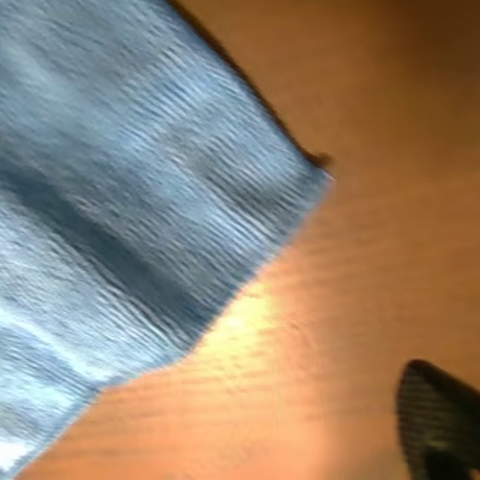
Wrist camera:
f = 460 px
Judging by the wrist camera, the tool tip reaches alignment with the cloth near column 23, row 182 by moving up.
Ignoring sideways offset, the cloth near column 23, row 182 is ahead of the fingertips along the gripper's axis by 59mm.
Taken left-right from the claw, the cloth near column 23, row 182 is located 47mm to the left.
